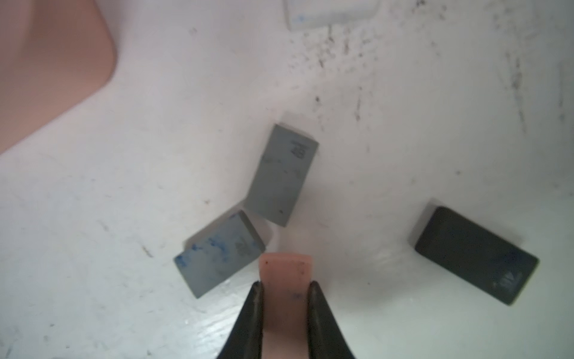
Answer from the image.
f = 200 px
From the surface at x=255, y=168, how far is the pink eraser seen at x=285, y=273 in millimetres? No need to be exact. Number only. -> 53
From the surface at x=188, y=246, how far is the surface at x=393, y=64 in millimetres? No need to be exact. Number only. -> 146
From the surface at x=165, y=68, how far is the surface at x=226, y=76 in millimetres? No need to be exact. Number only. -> 37
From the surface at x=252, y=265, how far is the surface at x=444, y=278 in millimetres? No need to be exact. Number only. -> 102
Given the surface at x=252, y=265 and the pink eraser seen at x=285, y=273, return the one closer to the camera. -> pink eraser seen at x=285, y=273
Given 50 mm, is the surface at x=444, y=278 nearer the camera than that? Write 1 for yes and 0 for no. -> 0
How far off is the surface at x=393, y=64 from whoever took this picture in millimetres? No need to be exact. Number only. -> 104
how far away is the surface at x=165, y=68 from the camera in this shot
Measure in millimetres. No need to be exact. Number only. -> 115
